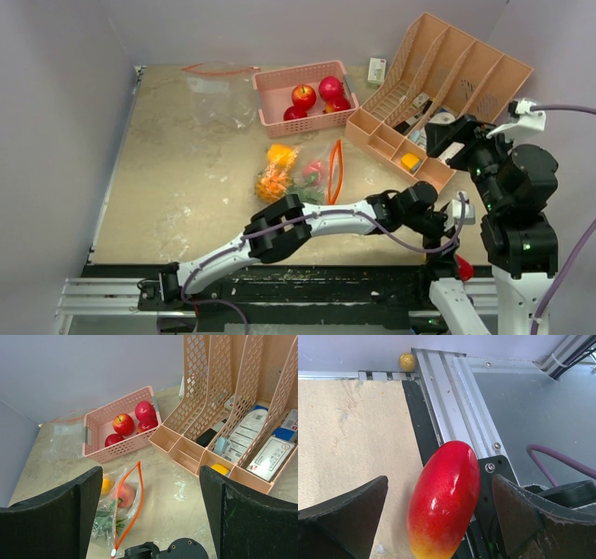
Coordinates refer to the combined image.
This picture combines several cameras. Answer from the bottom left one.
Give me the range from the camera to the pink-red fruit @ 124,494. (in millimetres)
518 mm
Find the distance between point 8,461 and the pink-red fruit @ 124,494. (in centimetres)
67.2 cm
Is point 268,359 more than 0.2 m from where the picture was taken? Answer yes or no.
Yes
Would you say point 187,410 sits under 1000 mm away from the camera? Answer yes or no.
Yes
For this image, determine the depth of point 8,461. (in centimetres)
83.8 cm
